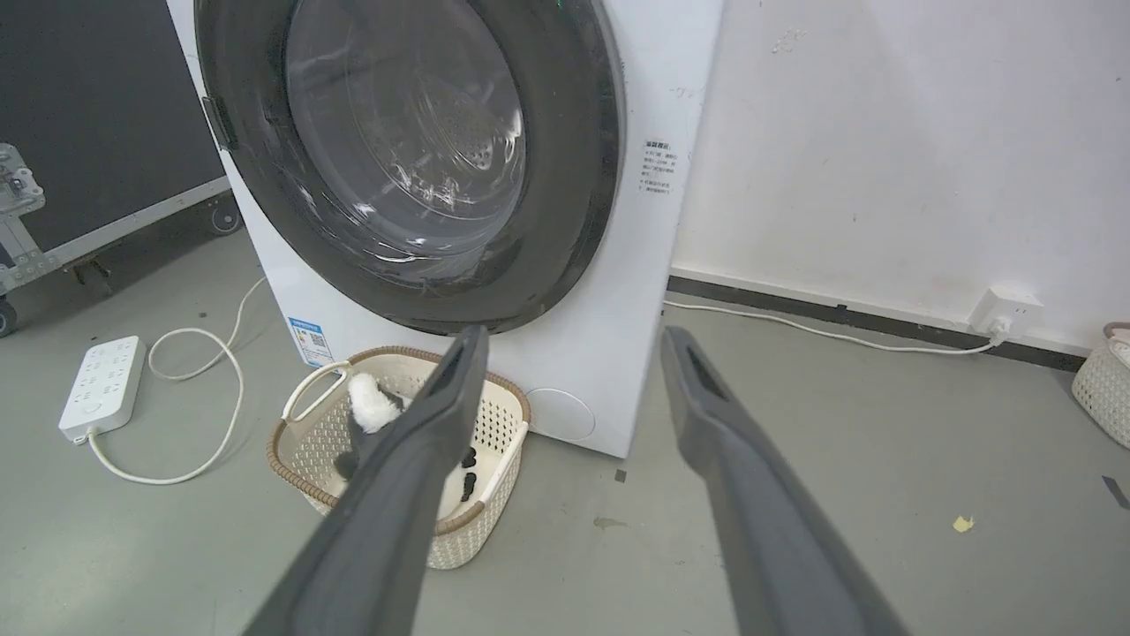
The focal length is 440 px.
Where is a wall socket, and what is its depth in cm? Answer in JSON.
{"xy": [1006, 303], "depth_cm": 83.2}
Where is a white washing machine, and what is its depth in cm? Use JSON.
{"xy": [456, 133], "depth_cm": 48.7}
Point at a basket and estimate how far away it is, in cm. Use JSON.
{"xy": [307, 442], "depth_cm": 57.7}
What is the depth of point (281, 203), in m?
0.535
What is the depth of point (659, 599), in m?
0.534
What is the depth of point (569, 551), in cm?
57.8
